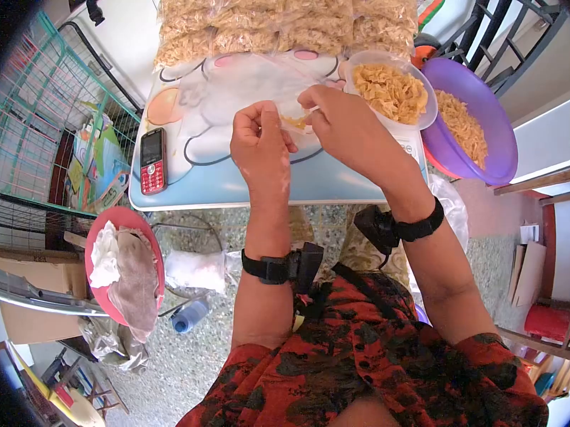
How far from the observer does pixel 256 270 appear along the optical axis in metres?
0.268

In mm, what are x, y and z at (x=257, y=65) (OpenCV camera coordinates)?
(-62, -300, 372)

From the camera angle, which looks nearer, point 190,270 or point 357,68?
point 357,68

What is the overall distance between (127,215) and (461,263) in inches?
27.20

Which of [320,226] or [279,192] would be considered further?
[320,226]

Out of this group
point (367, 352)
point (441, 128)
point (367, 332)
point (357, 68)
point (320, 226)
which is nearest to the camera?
point (367, 352)

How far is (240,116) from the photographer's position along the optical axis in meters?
0.255

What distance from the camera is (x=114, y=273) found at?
1.256 feet

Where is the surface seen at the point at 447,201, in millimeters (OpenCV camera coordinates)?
(484, -37, 526)

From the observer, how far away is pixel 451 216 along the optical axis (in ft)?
1.838

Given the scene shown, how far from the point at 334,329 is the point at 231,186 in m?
0.265

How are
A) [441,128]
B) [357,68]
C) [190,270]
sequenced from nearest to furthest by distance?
1. [357,68]
2. [441,128]
3. [190,270]

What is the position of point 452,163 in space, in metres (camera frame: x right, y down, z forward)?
(0.385, -0.118, 0.393)

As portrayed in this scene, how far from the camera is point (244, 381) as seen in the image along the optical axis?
18.2cm

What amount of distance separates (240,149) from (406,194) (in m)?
0.188

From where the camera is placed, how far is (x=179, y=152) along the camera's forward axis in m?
0.360

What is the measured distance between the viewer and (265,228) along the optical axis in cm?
25.8

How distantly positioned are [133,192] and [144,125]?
146 mm

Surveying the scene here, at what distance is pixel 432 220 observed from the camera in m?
0.197

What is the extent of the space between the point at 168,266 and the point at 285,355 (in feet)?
2.414

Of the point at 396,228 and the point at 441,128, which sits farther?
the point at 441,128

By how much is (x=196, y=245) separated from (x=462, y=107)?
1.099m

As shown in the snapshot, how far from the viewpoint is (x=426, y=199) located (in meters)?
0.194
